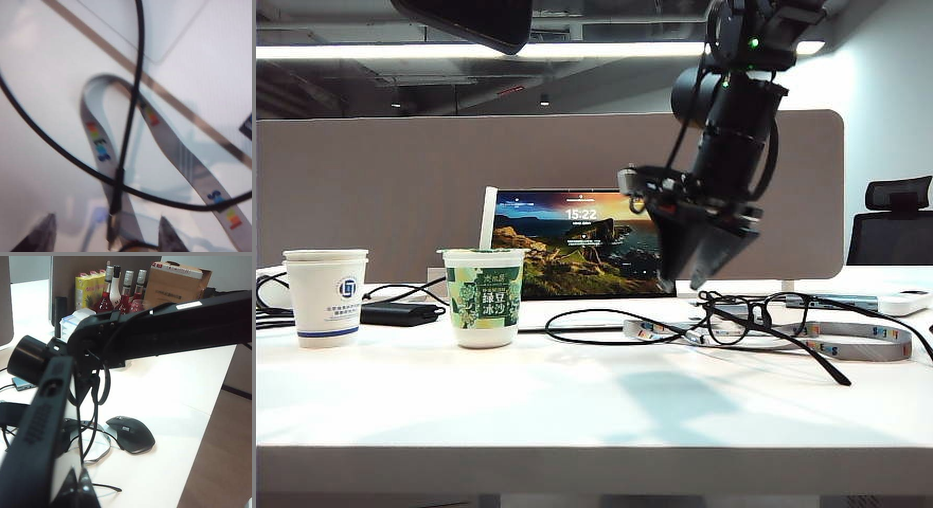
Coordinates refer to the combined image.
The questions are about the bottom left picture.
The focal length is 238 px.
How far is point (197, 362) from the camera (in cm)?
97.2
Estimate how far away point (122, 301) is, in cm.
96.3
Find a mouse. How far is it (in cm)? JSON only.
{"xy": [131, 433], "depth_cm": 53.6}
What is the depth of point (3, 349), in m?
0.86
